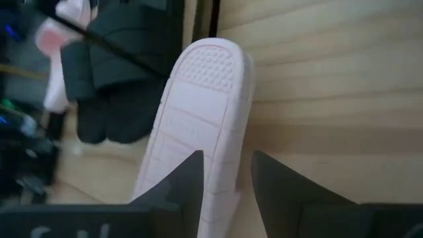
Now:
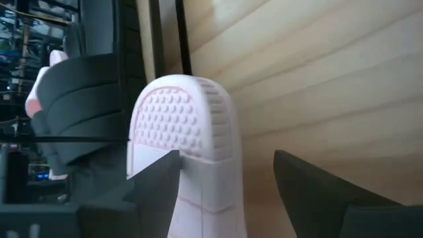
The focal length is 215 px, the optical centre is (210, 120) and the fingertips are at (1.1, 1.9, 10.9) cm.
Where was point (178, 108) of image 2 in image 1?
[220, 60]
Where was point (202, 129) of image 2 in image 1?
[235, 76]
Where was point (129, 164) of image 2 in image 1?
[165, 94]
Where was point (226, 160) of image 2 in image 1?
[245, 99]
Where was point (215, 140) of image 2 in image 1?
[242, 85]
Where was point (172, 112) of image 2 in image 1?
[214, 62]
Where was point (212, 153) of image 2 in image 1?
[238, 92]
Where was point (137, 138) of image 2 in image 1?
[178, 77]
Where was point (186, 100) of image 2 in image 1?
[227, 56]
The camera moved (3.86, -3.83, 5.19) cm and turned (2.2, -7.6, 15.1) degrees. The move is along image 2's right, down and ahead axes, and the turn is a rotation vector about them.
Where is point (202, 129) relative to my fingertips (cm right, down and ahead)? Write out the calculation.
Same point in image 1: (235, 76)
Lens distortion: small
Corrected for the turn = (235, 76) rotated by (-2.2, 7.6, -15.1) degrees = (252, 75)
Shift in y = 75 − 129 = -54 px
Pixels from centre = 75 − 120 = -45 px
Depth = (focal length × move down − pixels from centre × move ahead) ÷ shift = (215 × (-3.83) − (-45) × 5.19) ÷ (-54) = (-823.45 − (-233.55)) ÷ (-54) = -589.9 ÷ (-54) = 10.9 cm
Right of the camera = (x − centre x) × depth ÷ focal length = (202 − 210) × 10.9 ÷ 215 = -0.4 cm
Down from the camera = (y − centre y) × depth ÷ focal length = (129 − 120) × 10.9 ÷ 215 = 0.5 cm
Offset = (right, down, depth) − fingertips = (-0.4, 0.5, 10.9) − (1.1, 1.9, 10.9) = (-1.5, -1.4, 0.0) cm
Would closing now pinch that exact spot? maybe
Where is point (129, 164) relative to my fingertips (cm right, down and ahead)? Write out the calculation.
Same point in image 1: (165, 94)
Lens distortion: small
Corrected for the turn = (165, 94) rotated by (-2.2, 7.6, -15.1) degrees = (190, 111)
Shift in x = 190 − 129 = 61 px
Pixels from centre = 190 − 210 = -20 px
Depth = (focal length × move right − pixels from centre × move ahead) ÷ shift = (215 × 3.86 − (-20) × 5.19) ÷ 61 = (829.9 − (-103.8)) ÷ 61 = 933.7 ÷ 61 = 15.3 cm
Right of the camera = (x − centre x) × depth ÷ focal length = (129 − 210) × 15.3 ÷ 215 = -5.8 cm
Down from the camera = (y − centre y) × depth ÷ focal length = (164 − 120) × 15.3 ÷ 215 = 3.1 cm
Offset = (right, down, depth) − fingertips = (-5.8, 3.1, 15.3) − (1.1, 1.9, 10.9) = (-6.9, 1.2, 4.4) cm
Would closing now pinch that exact spot? no
